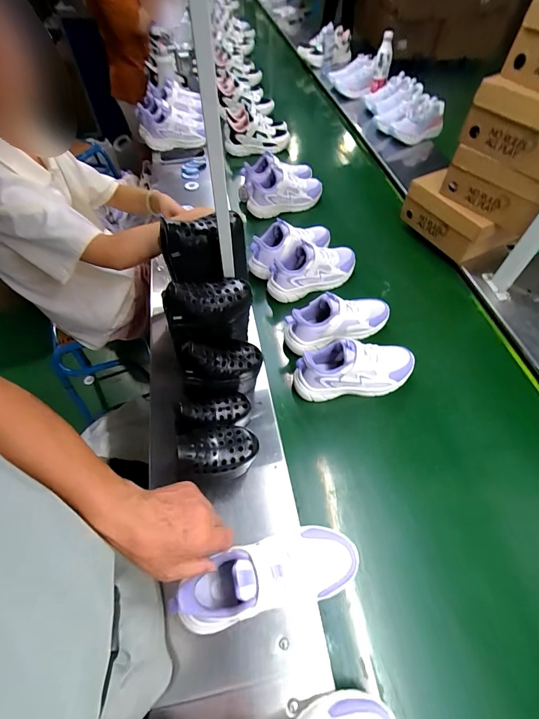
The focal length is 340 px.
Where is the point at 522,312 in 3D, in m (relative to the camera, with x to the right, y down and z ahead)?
(0.593, -0.111, 0.795)

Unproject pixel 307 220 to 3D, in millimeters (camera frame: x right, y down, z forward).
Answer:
(122, -444, 1088)

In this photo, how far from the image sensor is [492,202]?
2.574ft

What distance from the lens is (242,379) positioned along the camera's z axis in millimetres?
598

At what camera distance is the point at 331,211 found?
107.5cm

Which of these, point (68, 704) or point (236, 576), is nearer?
point (68, 704)

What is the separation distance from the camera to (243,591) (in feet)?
1.303

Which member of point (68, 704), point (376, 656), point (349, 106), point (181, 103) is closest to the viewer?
point (68, 704)

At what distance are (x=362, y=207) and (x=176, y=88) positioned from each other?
1012 millimetres

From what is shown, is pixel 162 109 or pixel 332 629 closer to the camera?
pixel 332 629

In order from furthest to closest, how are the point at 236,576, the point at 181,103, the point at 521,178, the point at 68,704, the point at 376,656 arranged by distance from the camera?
the point at 181,103 > the point at 521,178 > the point at 376,656 > the point at 236,576 > the point at 68,704

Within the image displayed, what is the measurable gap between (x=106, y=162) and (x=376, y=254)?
1.709 meters

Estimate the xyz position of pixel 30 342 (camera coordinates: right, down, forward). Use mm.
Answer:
(-1175, -85, 1670)

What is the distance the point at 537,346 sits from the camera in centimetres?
75.0

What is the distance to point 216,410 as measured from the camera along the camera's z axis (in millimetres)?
571

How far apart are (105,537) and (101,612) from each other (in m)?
0.069

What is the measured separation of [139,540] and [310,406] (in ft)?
1.374

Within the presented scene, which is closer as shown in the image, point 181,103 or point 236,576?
point 236,576

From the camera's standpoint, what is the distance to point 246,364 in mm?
583

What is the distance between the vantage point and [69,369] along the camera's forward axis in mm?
1137

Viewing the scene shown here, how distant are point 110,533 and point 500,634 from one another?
563 mm

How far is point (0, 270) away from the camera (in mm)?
816

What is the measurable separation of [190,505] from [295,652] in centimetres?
27.3
